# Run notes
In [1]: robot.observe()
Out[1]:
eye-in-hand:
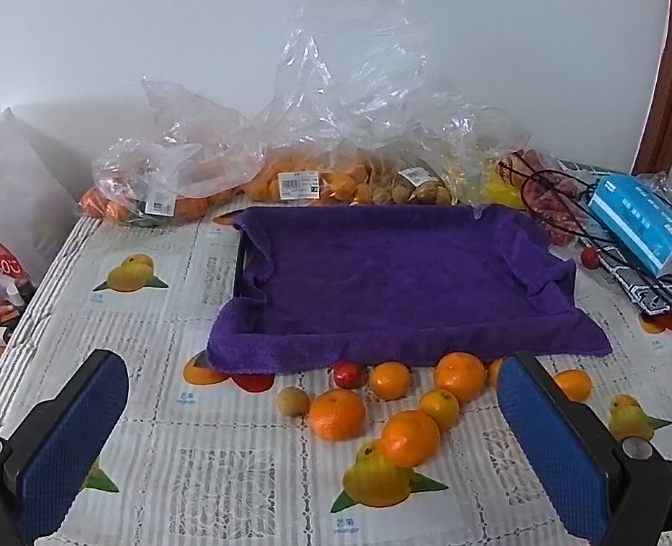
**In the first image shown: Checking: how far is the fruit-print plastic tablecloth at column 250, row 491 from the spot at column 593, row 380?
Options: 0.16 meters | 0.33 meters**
0.33 meters

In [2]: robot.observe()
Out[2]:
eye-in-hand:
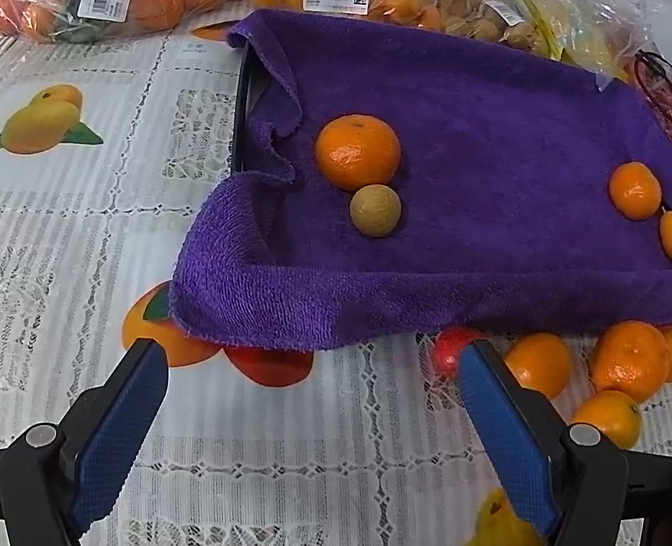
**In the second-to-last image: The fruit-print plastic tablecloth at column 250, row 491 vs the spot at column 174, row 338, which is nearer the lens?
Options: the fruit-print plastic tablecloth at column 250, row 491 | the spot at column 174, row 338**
the fruit-print plastic tablecloth at column 250, row 491

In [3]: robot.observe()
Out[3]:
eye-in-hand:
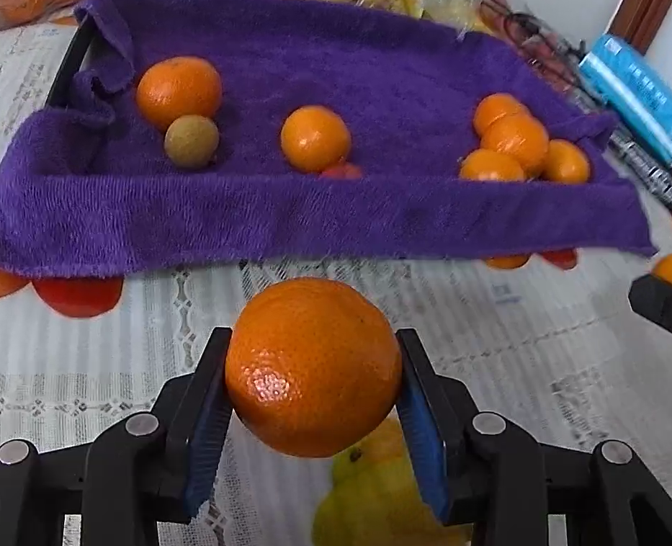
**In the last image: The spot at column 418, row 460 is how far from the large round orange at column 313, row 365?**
0.03 meters.

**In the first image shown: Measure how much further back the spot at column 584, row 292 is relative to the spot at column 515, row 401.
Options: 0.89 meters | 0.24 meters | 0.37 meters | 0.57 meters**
0.37 meters

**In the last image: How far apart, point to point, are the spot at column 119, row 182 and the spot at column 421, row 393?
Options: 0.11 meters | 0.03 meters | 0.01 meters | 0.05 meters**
0.11 meters

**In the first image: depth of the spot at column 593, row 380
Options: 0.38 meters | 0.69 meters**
0.38 meters

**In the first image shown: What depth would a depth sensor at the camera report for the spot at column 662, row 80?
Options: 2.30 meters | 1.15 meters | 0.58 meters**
0.58 meters

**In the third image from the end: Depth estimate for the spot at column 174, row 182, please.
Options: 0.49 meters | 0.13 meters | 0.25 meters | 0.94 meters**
0.49 meters

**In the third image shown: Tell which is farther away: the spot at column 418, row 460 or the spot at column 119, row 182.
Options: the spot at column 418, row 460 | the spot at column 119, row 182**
the spot at column 119, row 182

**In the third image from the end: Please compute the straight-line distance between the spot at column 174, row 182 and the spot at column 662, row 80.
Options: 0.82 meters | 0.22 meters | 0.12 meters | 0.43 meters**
0.82 meters

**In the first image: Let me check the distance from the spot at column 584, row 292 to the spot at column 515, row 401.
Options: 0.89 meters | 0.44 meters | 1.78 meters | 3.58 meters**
0.44 meters

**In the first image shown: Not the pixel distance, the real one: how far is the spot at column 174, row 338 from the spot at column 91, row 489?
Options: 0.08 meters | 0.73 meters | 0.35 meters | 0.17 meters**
0.17 meters

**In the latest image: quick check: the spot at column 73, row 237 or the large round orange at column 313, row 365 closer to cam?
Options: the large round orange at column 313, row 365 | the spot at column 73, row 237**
the large round orange at column 313, row 365

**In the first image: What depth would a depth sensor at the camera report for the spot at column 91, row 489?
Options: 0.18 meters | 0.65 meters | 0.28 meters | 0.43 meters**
0.28 meters

